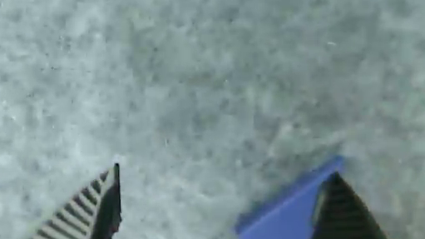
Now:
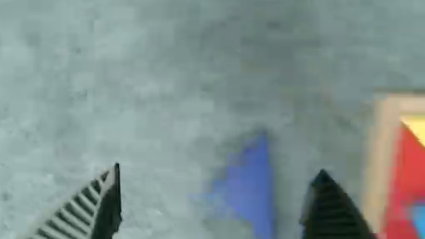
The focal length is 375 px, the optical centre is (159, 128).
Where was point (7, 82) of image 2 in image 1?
out of view
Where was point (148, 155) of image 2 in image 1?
[159, 148]
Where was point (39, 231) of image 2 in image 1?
on the gripper
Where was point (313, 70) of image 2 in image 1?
[422, 80]
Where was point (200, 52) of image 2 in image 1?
[272, 13]
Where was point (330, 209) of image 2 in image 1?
on the gripper
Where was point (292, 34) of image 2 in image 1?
[409, 21]
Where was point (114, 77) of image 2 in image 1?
[134, 20]
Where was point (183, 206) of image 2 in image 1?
[192, 230]
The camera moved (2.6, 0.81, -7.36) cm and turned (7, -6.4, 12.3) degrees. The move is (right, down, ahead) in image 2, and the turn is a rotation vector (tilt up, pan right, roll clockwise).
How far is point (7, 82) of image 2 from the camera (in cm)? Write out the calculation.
Match in image 1: out of view, so can't triangulate
Depth by eye: about 22.3 cm
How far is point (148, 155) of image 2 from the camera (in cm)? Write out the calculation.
Match in image 1: (159, 148)
Lens distortion: small
Corrected for the turn = (159, 148) rotated by (-7, 6.4, -12.3) degrees = (210, 189)
Disparity in x = 210 - 148 = 62 px
Pixels from centre = 210 - 159 = 51 px
Depth = (focal length * move right - pixels from centre * move ahead) / disparity = (375 * 2.6 - 51 * (-7.36)) / 62 = (975 - (-375.36)) / 62 = 1350.36 / 62 = 21.8 cm
